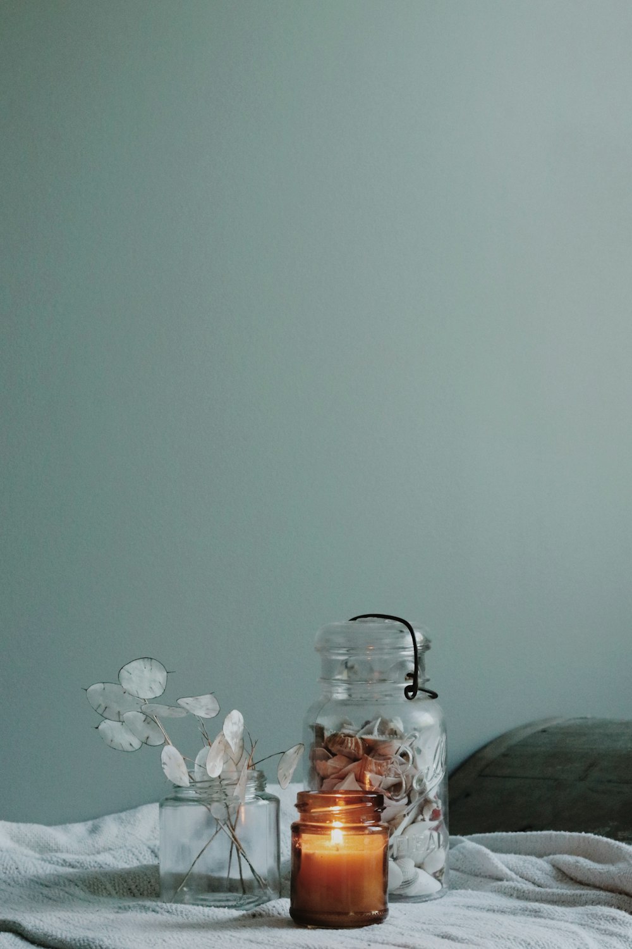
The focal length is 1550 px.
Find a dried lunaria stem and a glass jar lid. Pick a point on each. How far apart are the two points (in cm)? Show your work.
Dried lunaria stem: at (208, 761), depth ≈ 104.1 cm
Glass jar lid: at (374, 652), depth ≈ 111.7 cm
Gap across the image ≈ 13.1 cm
Depth gap = 111.7 - 104.1 = 7.6 cm
Straight-line distance = √(gap across the image² + depth gap²) = √(13.1² + 7.6²) = 15.1 cm
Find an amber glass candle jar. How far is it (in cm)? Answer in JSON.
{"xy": [339, 860], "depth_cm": 97.8}
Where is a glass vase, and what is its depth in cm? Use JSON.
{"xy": [220, 844], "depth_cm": 104.1}
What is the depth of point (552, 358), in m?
1.622
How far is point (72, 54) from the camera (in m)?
1.352
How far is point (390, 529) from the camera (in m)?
1.482
